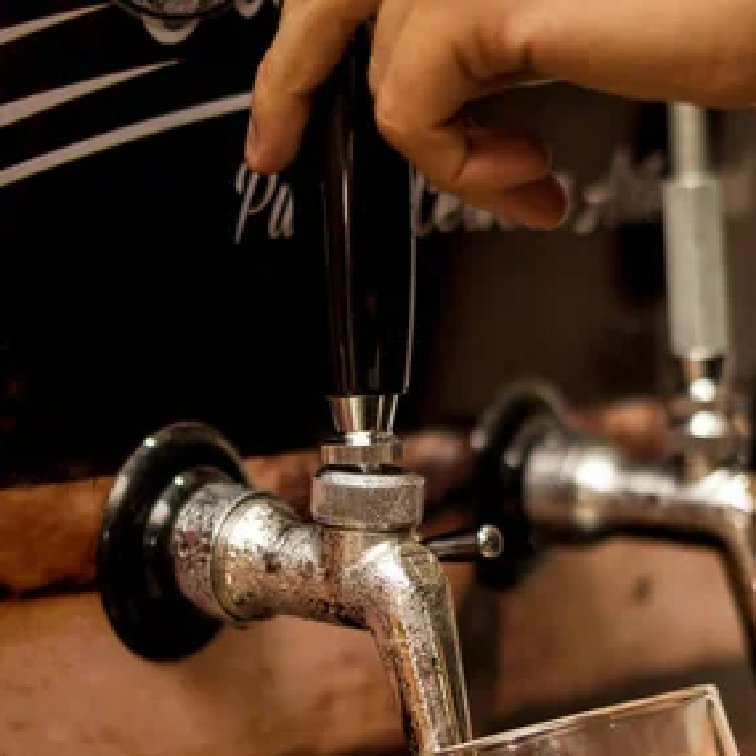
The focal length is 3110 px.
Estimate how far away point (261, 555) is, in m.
0.726
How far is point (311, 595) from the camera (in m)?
0.714
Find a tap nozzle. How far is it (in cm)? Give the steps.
Pixel: (282, 568)
Opposite edges: (110, 502), (457, 635)
Apparent size = sqrt((457 - 110)^2 + (635 - 502)^2) = 372 px
Real size ≈ 8.7 cm
Depth = focal length * real size / apparent size = 3110 * 8.7 / 372 = 72.7 cm
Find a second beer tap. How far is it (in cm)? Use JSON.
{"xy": [698, 462], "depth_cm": 86.4}
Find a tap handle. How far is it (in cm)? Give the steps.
Pixel: (364, 253)
Opposite edges: (359, 30), (375, 428)
Apparent size = sqrt((375 - 359)^2 + (428 - 30)^2) = 398 px
Real size ≈ 9.0 cm
Depth = focal length * real size / apparent size = 3110 * 9.0 / 398 = 70.3 cm
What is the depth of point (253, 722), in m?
0.803
